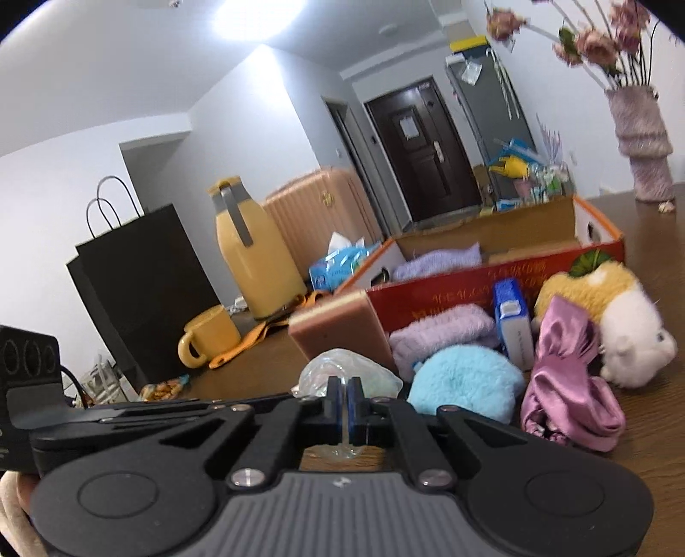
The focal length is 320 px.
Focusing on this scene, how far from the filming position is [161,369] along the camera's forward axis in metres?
0.53

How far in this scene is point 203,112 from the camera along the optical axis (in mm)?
2912

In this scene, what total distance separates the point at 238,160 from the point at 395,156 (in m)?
2.54

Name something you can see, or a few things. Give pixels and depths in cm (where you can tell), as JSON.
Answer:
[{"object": "yellow mug", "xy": [210, 339], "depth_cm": 56.0}, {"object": "plush toy", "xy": [621, 334]}, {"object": "blue fluffy pouch", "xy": [467, 381], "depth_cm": 21.0}, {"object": "yellow jug", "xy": [253, 266], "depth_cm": 64.0}, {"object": "red cardboard box", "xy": [471, 291], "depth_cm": 30.1}, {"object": "purple fluffy cloth", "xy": [441, 334], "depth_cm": 27.3}]

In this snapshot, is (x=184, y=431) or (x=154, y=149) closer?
(x=184, y=431)

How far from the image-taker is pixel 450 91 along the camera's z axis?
3655 millimetres

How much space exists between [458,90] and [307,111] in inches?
60.13

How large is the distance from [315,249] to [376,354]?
0.51 metres

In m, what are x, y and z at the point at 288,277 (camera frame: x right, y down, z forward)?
(-0.119, -0.070, 0.680)

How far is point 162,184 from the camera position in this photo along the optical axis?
141.66 inches

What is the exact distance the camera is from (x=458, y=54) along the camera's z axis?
216.7 centimetres

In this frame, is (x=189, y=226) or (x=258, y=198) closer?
(x=258, y=198)

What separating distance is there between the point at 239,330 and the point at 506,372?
1.958 feet

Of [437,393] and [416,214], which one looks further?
[416,214]

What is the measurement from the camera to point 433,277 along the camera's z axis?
31.5 cm

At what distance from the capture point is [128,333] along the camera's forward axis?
1.608ft

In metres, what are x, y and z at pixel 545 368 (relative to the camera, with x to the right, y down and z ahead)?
(0.121, 0.035, 0.161)

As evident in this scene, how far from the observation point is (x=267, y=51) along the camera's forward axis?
234.9 centimetres
